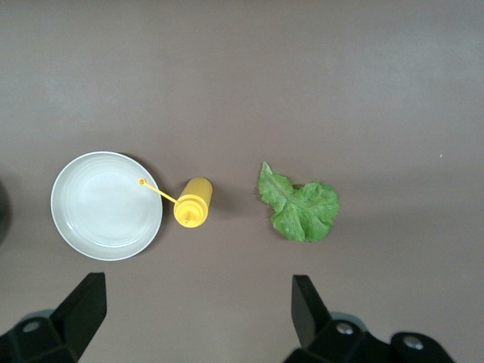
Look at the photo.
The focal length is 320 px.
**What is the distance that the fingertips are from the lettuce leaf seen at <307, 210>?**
43.3cm.

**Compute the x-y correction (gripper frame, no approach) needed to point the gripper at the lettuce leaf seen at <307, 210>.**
Right: 16.5cm, then down: 6.4cm.

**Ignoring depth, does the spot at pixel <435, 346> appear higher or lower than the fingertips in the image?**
Lower.

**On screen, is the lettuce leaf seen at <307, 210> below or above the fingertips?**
Above.

